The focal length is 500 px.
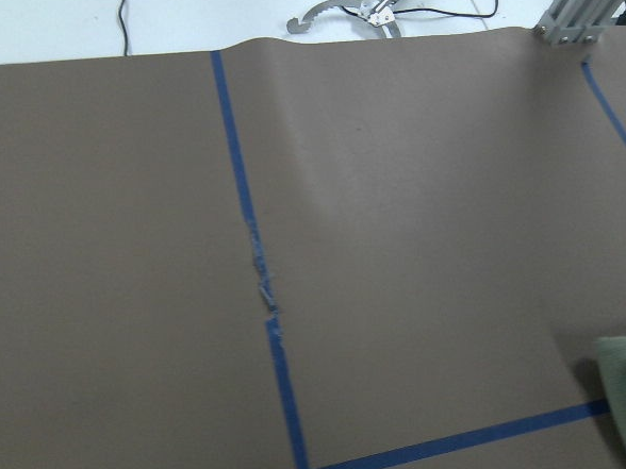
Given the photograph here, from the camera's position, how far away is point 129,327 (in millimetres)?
360

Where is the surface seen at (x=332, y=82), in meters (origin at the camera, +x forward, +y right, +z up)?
(0.497, 0.020, 0.152)

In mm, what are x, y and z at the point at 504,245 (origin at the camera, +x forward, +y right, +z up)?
(432, 165, -9)

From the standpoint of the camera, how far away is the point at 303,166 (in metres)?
0.446

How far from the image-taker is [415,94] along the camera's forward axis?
504 mm

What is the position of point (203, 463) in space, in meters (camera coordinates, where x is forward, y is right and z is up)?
(0.324, -0.072, -0.151)

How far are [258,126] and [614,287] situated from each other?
34.3cm

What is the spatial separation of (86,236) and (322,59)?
0.288 m

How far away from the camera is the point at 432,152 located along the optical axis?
47.2 centimetres

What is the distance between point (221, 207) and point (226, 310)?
0.091 meters

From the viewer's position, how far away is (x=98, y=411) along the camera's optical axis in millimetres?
331

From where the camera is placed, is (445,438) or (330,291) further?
(330,291)

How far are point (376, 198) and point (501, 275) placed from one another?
0.124 m

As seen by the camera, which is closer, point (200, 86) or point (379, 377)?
point (379, 377)

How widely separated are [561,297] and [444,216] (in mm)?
116

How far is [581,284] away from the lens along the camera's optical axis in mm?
423

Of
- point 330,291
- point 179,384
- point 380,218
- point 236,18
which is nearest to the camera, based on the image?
point 179,384

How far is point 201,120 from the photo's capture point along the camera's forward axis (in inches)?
17.94

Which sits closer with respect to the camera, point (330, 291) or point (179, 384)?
point (179, 384)

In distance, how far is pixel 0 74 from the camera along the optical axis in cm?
45.2

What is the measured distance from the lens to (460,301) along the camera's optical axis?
403mm

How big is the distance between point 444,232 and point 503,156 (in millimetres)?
110

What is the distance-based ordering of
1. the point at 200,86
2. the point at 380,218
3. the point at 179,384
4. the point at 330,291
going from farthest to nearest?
1. the point at 200,86
2. the point at 380,218
3. the point at 330,291
4. the point at 179,384
